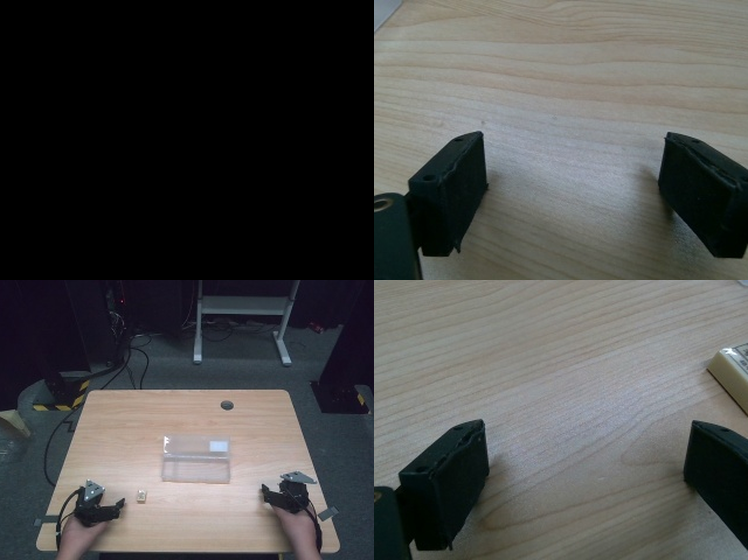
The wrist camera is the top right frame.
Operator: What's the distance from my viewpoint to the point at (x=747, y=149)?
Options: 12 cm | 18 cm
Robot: 12 cm
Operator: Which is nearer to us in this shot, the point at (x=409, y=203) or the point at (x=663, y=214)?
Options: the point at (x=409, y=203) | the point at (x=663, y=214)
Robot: the point at (x=409, y=203)
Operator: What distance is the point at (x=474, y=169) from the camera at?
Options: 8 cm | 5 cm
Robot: 8 cm
